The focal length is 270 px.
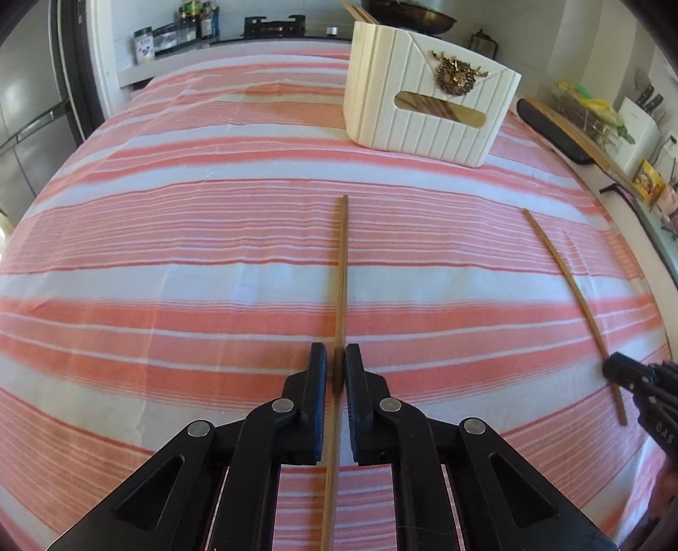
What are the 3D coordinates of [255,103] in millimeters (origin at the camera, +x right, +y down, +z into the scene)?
(-106, -226, 292)

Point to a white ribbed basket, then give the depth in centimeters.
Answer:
(422,122), 22.0 centimeters

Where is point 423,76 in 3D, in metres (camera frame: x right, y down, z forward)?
(0.074, -0.171, 0.180)

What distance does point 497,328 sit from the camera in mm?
145

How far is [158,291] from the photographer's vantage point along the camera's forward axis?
0.434 feet

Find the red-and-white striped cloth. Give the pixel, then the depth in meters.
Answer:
(201,255), 0.150 meters

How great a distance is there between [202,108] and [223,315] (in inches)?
12.28

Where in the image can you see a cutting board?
(585,141)

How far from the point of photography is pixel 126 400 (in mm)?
94

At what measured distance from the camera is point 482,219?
0.205 metres

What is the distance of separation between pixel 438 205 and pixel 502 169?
15.7 cm

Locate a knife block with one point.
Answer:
(638,127)

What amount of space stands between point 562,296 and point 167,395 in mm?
279

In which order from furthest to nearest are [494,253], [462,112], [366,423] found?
[462,112], [494,253], [366,423]

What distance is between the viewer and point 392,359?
0.422 feet

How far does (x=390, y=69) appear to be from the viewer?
0.177 meters

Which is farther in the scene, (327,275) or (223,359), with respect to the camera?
(327,275)

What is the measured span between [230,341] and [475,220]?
0.199 m

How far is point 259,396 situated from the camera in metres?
0.110

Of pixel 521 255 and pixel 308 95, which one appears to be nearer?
pixel 521 255

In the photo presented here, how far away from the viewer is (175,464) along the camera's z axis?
0.048 metres
